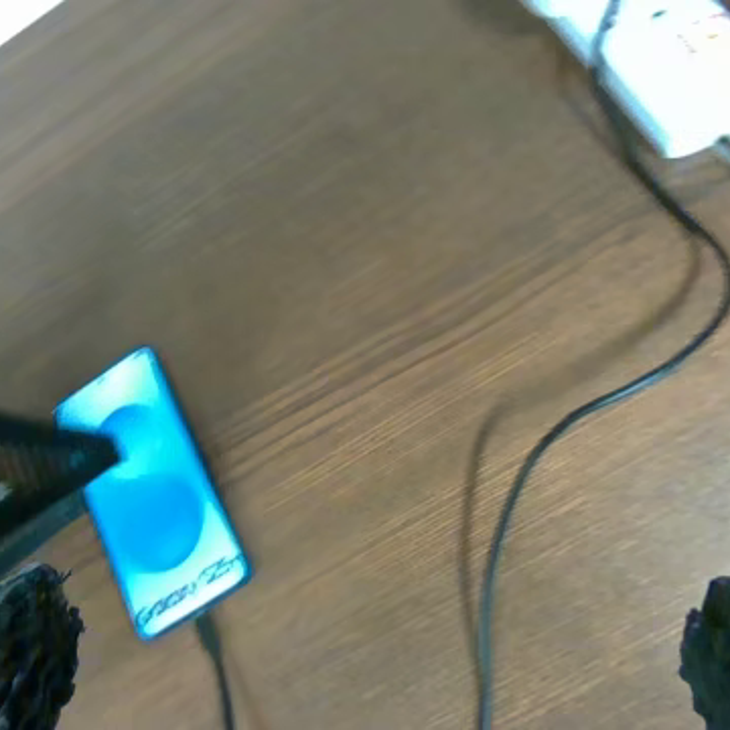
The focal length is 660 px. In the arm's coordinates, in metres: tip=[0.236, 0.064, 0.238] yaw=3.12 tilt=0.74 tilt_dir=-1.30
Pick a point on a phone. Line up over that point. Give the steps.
Phone: pixel (179, 560)
Where the gripper would land: (517, 564)
Gap right in the picture ≈ -0.183 m
Gap up in the picture ≈ 0.001 m
Picture right, in the arm's axes = (cos(yaw), sin(yaw)) = (cos(3.12), sin(3.12)) = (-1.000, 0.022)
Picture up, in the arm's axes = (-sin(yaw), cos(yaw)) = (-0.022, -1.000)
Move = gap right × picture right + gap up × picture up = -0.183 × (-1.000, 0.022) + 0.001 × (-0.022, -1.000) = (0.183, -0.005) m
Target = tip + move = (0.236, 0.064) + (0.183, -0.005) = (0.419, 0.059) m
Length of the move = √(0.183² + (-0.005)²) = 0.183 m
Already lined up (within 0.02 m)? 0.183 ≥ 0.02, so no
